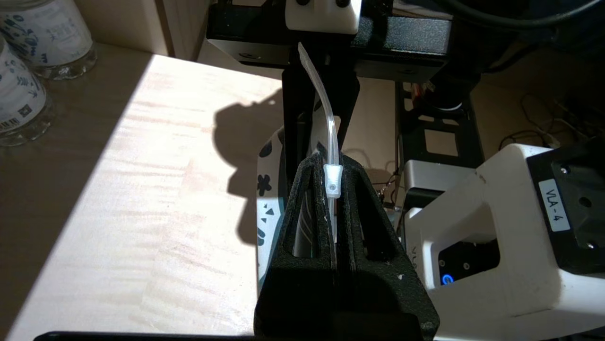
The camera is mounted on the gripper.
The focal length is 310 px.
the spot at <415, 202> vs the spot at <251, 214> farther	spot at <415, 202>
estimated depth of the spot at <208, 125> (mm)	321
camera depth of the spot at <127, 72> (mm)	335
